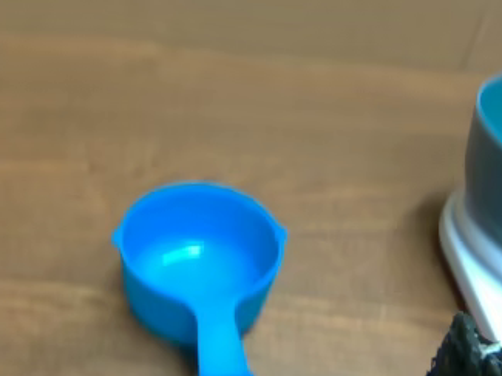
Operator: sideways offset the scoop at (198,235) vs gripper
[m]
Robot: Left 0.004 m
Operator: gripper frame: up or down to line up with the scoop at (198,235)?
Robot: Down
